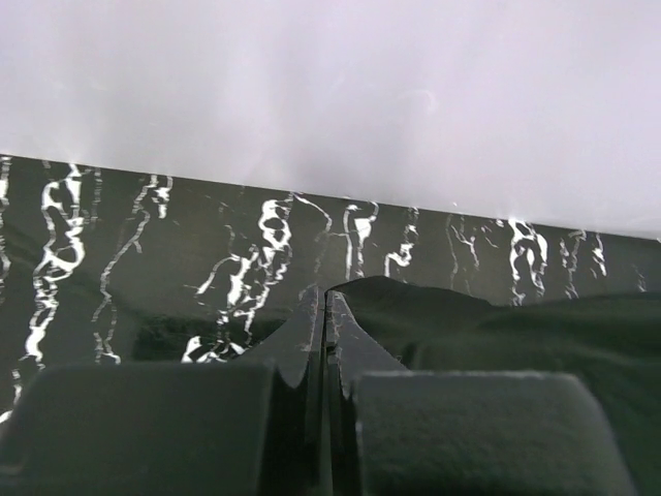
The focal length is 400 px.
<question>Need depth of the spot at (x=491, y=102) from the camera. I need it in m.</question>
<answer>0.22 metres.</answer>
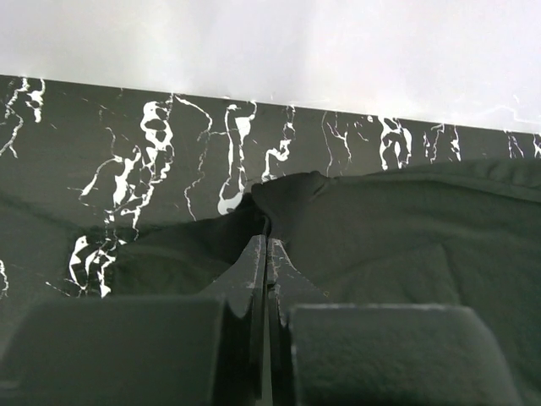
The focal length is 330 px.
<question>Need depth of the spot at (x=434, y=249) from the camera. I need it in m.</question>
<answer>0.35 metres.</answer>
